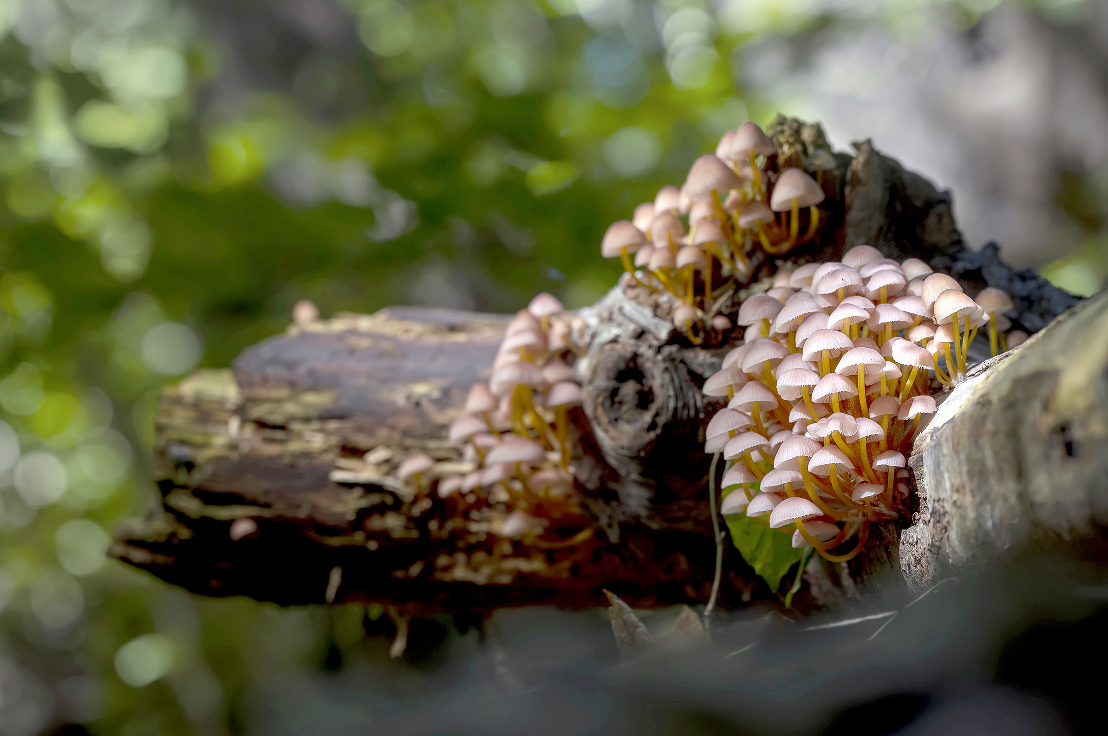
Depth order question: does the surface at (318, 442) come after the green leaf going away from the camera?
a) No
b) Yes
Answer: b)
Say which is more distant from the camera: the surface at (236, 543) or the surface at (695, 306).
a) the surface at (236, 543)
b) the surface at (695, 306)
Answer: a)
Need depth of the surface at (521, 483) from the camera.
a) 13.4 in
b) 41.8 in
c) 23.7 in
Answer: a)
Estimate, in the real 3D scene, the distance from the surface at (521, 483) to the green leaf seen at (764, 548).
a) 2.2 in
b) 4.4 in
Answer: b)
